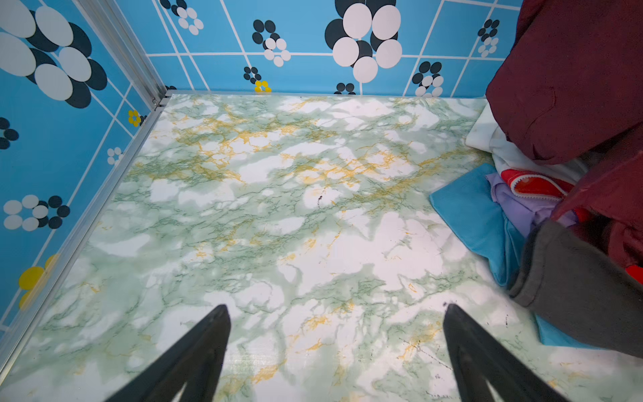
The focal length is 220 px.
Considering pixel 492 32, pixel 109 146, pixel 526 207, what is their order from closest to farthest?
pixel 526 207
pixel 109 146
pixel 492 32

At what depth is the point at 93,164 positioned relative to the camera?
394 mm

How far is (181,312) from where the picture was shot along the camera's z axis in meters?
0.269

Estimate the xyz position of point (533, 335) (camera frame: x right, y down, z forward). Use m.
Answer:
(0.243, 0.169, 0.273)

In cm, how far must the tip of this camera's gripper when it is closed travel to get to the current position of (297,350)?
20.5

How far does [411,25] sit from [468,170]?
11.26 inches

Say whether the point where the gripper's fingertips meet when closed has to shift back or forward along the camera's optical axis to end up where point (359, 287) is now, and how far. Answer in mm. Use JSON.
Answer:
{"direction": "forward", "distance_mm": 198}

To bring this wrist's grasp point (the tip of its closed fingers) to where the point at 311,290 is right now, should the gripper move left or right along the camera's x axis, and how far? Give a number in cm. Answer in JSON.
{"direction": "left", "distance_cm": 2.7}

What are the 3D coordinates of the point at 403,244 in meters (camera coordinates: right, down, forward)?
(0.101, 0.076, 0.327)

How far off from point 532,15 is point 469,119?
9.43 inches

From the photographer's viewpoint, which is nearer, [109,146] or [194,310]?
[194,310]

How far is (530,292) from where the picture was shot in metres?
0.264

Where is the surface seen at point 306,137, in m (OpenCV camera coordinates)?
(-0.052, -0.092, 0.433)

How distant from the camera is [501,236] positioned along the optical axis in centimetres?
33.0

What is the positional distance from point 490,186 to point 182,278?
1.584 feet

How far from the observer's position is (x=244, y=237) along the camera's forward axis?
323 millimetres

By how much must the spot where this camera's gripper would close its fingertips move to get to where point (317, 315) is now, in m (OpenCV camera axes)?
(-0.018, 0.094, 0.179)

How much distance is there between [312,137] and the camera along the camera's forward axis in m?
0.433

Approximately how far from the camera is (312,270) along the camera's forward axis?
0.301m

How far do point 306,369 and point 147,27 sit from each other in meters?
0.600

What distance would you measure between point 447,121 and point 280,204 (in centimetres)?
37.8

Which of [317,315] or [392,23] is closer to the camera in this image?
[317,315]

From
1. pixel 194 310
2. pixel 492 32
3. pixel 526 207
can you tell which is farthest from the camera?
pixel 492 32

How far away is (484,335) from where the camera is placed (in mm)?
73

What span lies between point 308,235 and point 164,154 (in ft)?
0.978

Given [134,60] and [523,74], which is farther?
[134,60]

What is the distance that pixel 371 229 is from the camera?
0.337 m
